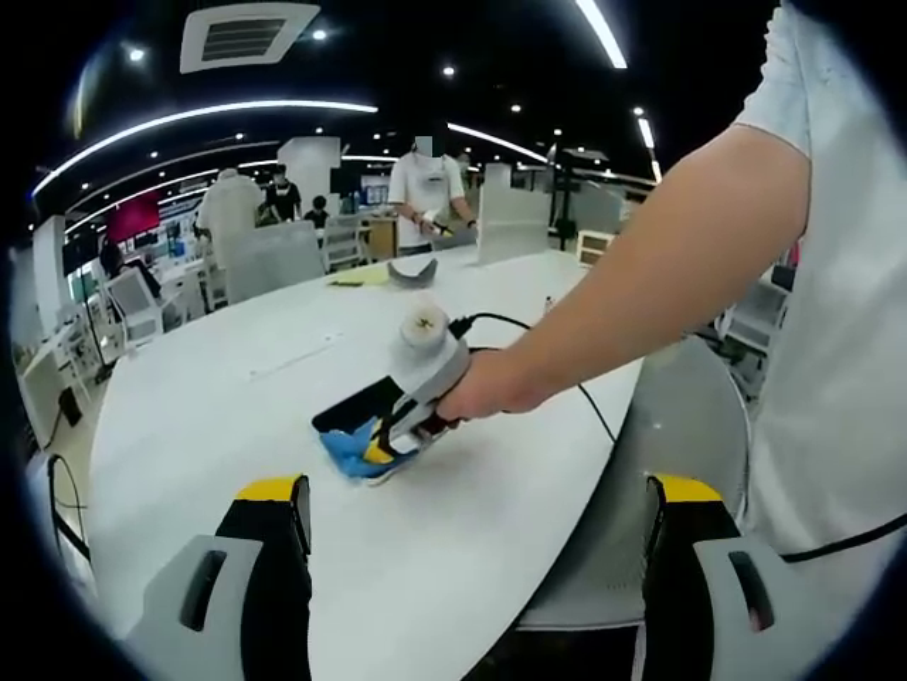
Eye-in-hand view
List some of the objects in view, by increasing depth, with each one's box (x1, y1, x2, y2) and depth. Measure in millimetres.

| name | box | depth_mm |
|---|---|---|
| blue cloth | [320, 417, 418, 480] | 330 |
| white chair | [222, 223, 325, 305] | 952 |
| gray curved object | [387, 258, 438, 288] | 1005 |
| yellow paper | [330, 265, 388, 285] | 1130 |
| white chair | [478, 221, 548, 264] | 1382 |
| white chair | [577, 230, 615, 267] | 1433 |
| white chair | [322, 216, 367, 271] | 2940 |

